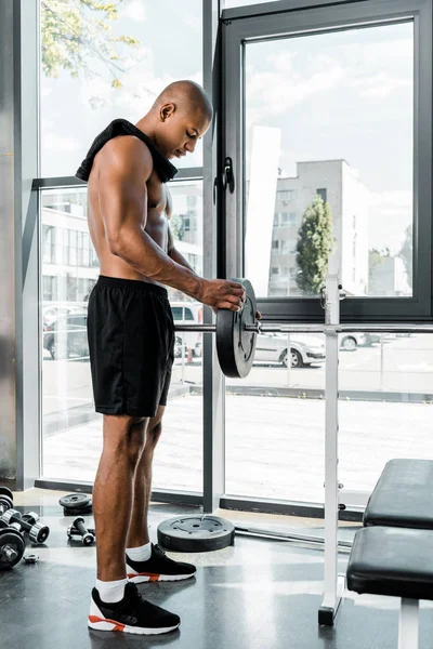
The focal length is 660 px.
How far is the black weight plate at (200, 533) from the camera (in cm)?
239.3
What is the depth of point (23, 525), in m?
2.424
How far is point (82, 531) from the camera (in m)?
2.482
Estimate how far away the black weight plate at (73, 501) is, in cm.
274.8
